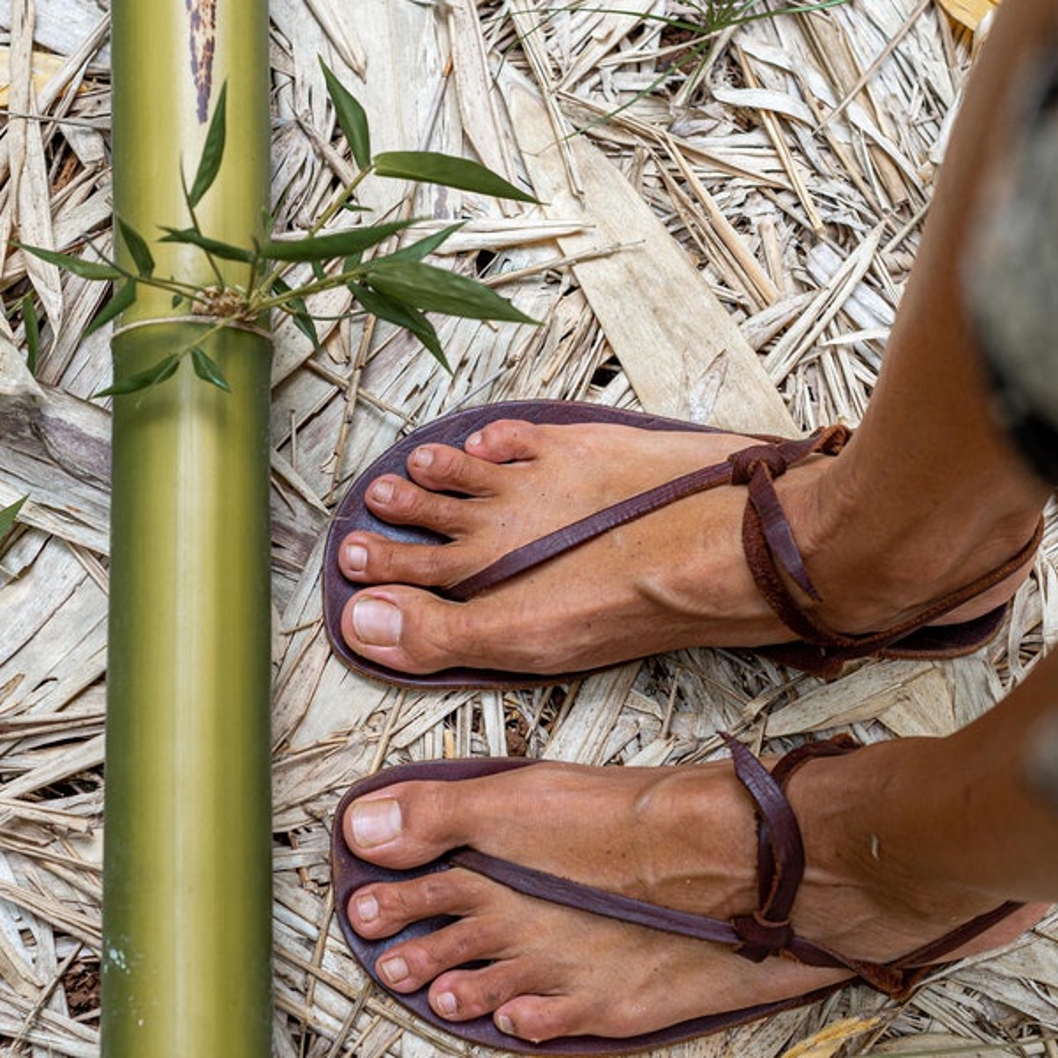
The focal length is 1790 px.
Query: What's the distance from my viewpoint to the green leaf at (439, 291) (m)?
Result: Maybe 0.561 meters.
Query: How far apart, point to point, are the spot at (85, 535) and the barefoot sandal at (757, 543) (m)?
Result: That's roughly 0.254 meters.
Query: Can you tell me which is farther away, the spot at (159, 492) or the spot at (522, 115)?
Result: The spot at (522, 115) is farther.
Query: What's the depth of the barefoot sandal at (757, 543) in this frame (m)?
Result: 0.657 meters from the camera.
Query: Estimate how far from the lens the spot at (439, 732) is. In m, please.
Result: Estimated at 0.711 meters.
